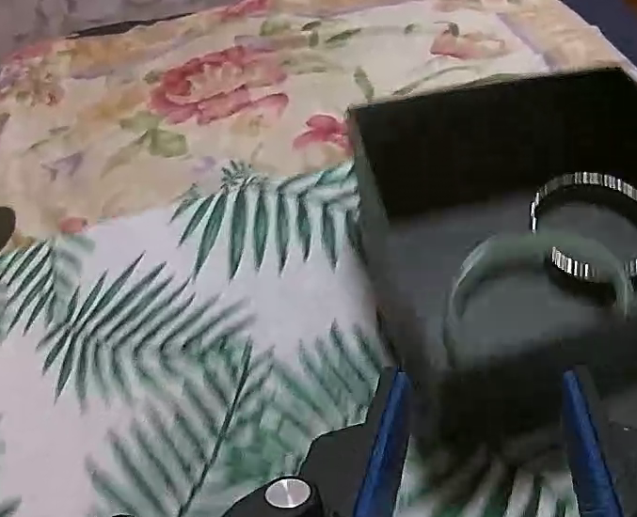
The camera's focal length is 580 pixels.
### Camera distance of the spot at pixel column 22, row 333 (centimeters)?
About 25.9 cm.

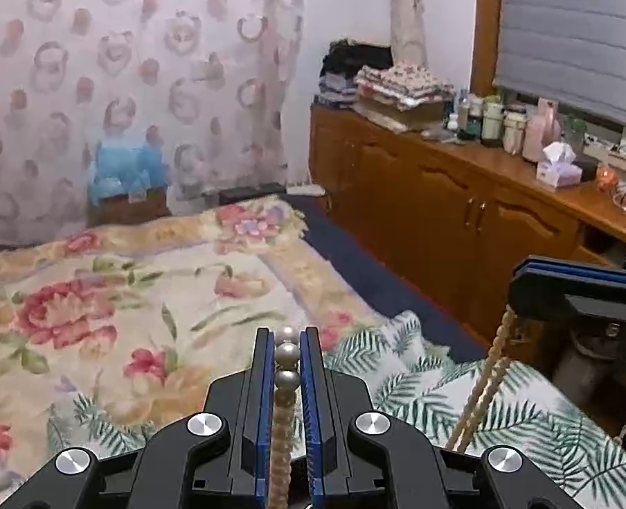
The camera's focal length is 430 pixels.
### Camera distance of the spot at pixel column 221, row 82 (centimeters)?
About 187.6 cm.

